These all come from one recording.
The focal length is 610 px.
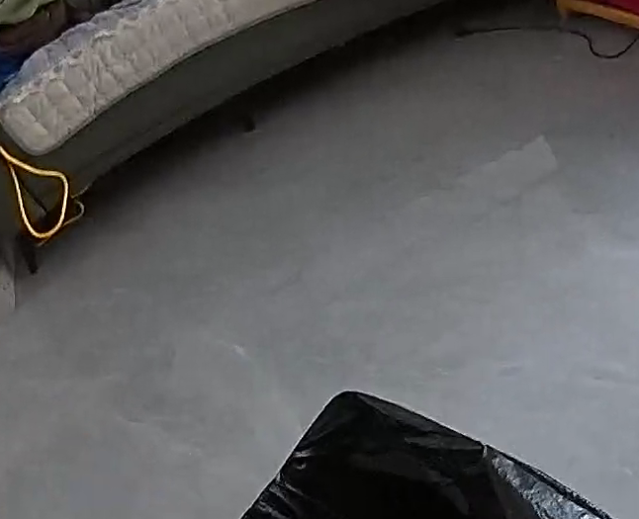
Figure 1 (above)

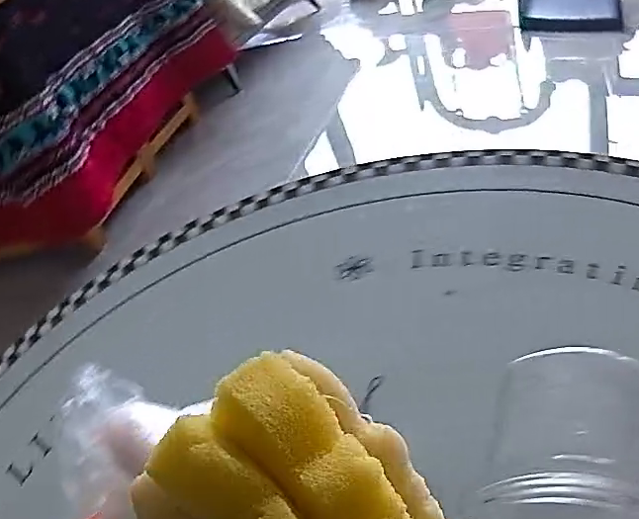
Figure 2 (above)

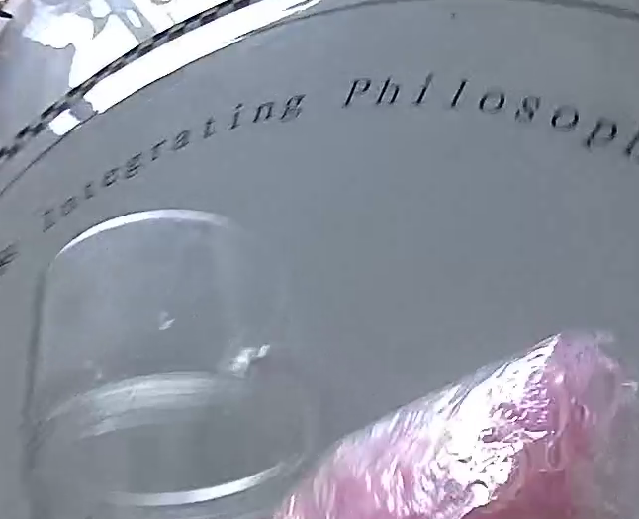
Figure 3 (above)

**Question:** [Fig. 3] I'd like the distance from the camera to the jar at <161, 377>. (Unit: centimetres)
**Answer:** 22.0

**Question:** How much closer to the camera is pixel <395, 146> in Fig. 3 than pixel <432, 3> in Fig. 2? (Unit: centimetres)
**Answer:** 215.4

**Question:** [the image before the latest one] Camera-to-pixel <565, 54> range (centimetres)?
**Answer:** 167.9

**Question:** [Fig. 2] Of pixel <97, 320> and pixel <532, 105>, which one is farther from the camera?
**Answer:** pixel <532, 105>

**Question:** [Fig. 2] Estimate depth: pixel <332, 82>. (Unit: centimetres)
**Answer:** 187.9

